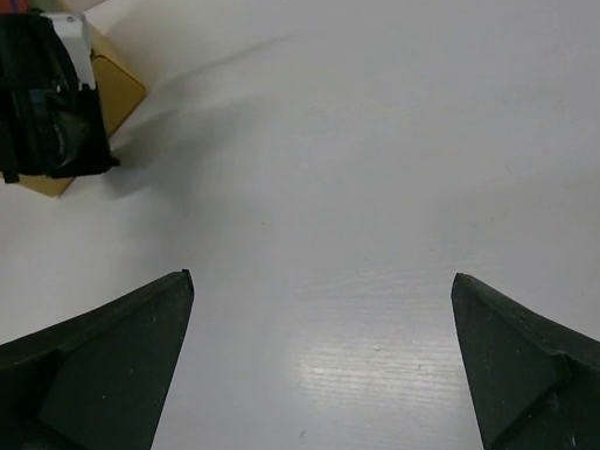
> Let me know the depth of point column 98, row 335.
It's about 10cm away.
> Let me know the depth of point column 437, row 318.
It's about 31cm away.
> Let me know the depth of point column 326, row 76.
It's about 44cm away.
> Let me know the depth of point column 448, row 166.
It's about 34cm away.
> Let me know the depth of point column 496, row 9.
It's about 37cm away.
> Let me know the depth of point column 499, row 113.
It's about 33cm away.
